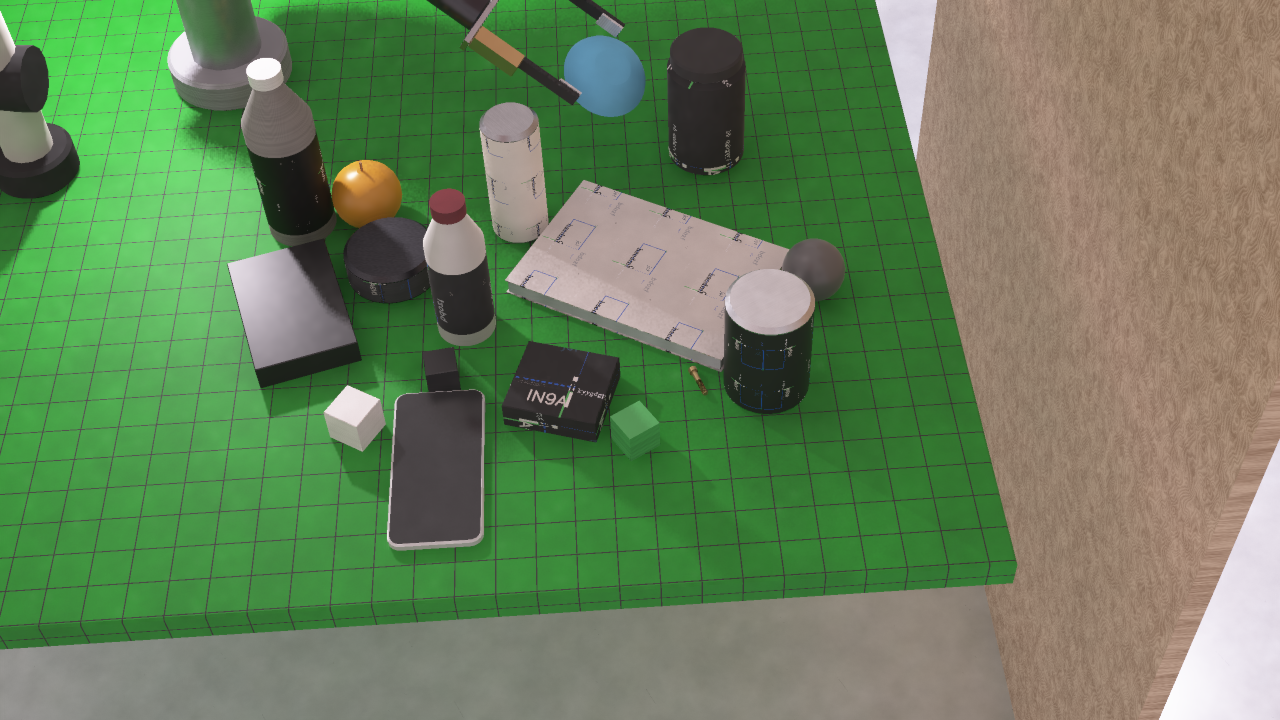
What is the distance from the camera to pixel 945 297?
4.853 feet

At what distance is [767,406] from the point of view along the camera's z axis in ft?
4.534

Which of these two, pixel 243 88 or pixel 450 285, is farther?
pixel 243 88

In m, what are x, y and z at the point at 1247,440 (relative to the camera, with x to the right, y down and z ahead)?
(0.438, 0.058, 1.176)

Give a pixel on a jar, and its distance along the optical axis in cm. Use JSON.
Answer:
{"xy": [706, 101], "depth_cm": 151.7}

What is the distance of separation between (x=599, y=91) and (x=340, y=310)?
31.9cm

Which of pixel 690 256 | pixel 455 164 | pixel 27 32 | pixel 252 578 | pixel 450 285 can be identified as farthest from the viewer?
pixel 27 32

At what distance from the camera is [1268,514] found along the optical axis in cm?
213.6

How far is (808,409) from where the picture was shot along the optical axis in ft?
4.586

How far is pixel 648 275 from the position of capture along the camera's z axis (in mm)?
1485

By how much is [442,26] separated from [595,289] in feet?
1.468

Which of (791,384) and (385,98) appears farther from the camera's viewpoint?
(385,98)

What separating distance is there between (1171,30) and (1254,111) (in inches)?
6.88

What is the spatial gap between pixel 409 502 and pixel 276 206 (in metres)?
0.345

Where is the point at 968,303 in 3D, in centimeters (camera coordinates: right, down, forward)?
(41.6, -7.1, 206.4)

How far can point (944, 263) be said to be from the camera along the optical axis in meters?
2.195

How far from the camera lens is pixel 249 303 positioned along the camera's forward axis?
1.464 m

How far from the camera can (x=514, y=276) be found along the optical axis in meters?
1.490
